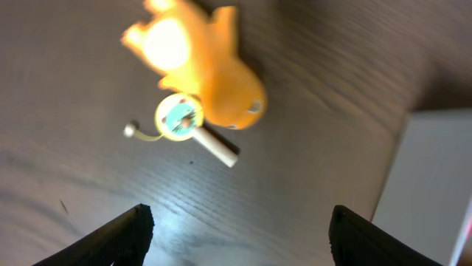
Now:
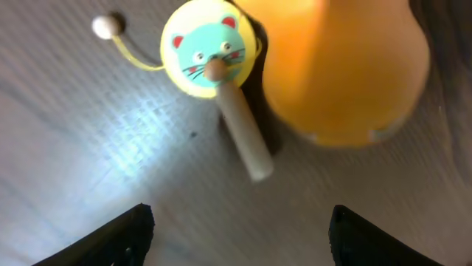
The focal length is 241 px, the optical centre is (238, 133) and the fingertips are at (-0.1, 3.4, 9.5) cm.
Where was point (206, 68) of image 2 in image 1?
[181, 124]
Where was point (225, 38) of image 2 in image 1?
[184, 108]
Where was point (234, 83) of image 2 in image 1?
[197, 124]
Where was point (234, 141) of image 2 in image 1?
[210, 152]
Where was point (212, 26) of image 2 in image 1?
[177, 106]
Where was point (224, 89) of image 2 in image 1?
[194, 130]
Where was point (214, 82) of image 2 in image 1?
[188, 129]
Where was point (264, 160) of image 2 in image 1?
[229, 154]
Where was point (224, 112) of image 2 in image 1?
[199, 140]
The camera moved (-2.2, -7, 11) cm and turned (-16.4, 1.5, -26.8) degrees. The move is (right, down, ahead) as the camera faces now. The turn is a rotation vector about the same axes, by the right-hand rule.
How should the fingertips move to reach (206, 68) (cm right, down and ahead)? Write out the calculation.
Match in image 1: (181, 124)
Lens distortion: small
Without the rotation = (181, 124) rotated by (16.4, -1.5, 26.8) degrees = (198, 25)
Shift in y = 25 - 68 = -43 px
Pixels from centre = 25 - 133 = -108 px
Depth = (focal length * move down - pixels from centre * move ahead) / shift = (241 * (-7) - (-108) * 11) / (-43) = (-1687 - (-1188)) / (-43) = -499 / (-43) = 11.6 cm
Right of the camera = (x - centre x) * depth / focal length = (206 - 238) * 11.6 / 241 = -1.5 cm
Down from the camera = (y - centre y) * depth / focal length = (68 - 133) * 11.6 / 241 = -3.1 cm
From the fingertips = (right, down, depth) - fingertips = (-1.5, -3.1, 11.6) - (-0.1, 3.4, 9.5) = (-1.4, -6.5, 2.1) cm
Would closing now pinch that exact spot? no
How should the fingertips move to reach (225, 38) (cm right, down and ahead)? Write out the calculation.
Match in image 1: (184, 108)
Lens distortion: small
Without the rotation = (184, 108) rotated by (16.4, -1.5, 26.8) degrees = (208, 10)
Shift in y = 10 - 38 = -28 px
Pixels from centre = 10 - 133 = -123 px
Depth = (focal length * move down - pixels from centre * move ahead) / shift = (241 * (-7) - (-123) * 11) / (-28) = (-1687 - (-1353)) / (-28) = -334 / (-28) = 11.9 cm
Right of the camera = (x - centre x) * depth / focal length = (225 - 238) * 11.9 / 241 = -0.6 cm
Down from the camera = (y - centre y) * depth / focal length = (38 - 133) * 11.9 / 241 = -4.7 cm
From the fingertips = (right, down, depth) - fingertips = (-0.6, -4.7, 11.9) - (-0.1, 3.4, 9.5) = (-0.5, -8.1, 2.4) cm
Would closing now pinch that exact spot? no
